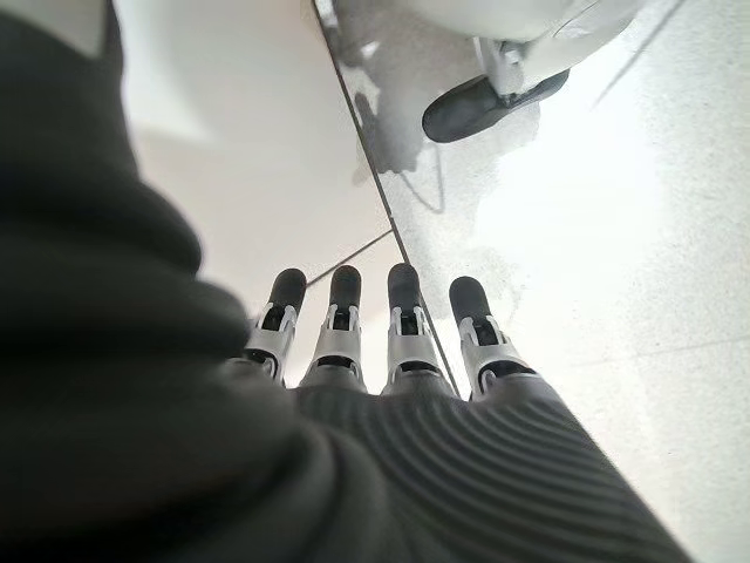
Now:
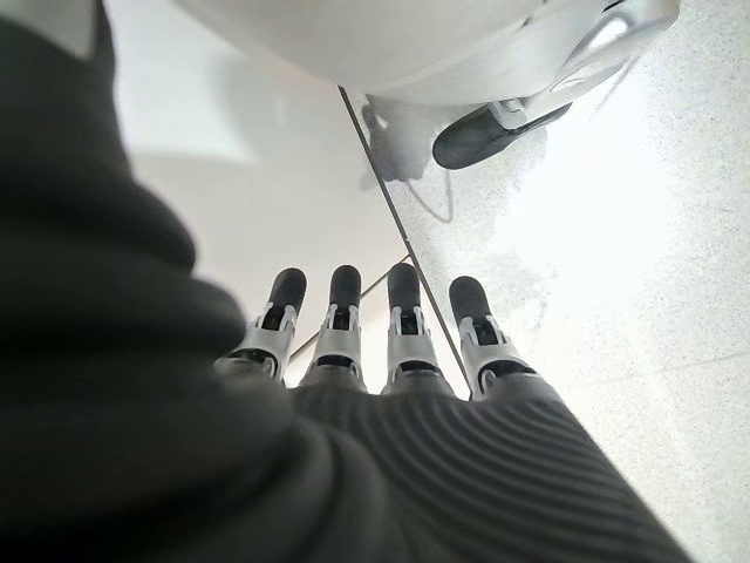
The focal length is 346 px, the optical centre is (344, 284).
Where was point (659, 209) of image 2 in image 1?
[645, 194]
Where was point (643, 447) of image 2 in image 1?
[611, 430]
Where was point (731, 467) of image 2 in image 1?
[696, 453]
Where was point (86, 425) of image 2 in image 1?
on the gripper
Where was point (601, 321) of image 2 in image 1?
[580, 306]
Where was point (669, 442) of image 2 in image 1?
[637, 426]
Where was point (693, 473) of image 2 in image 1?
[658, 457]
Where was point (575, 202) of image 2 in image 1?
[563, 183]
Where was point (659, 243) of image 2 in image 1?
[642, 229]
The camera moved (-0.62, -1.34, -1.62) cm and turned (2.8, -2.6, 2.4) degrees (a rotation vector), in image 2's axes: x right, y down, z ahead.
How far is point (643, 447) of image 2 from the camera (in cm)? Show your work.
Match in image 1: (611, 430)
Lens distortion: small
Corrected for the turn = (611, 430) rotated by (-2.8, 2.6, -2.4) degrees = (650, 444)
Disparity in x = 650 − 643 = 7 px, too small to triangulate
Depth ≈ 55.1 cm
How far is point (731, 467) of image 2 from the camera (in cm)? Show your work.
Match in image 1: (696, 453)
Lens distortion: too large to triangulate
Depth ≈ 50.4 cm
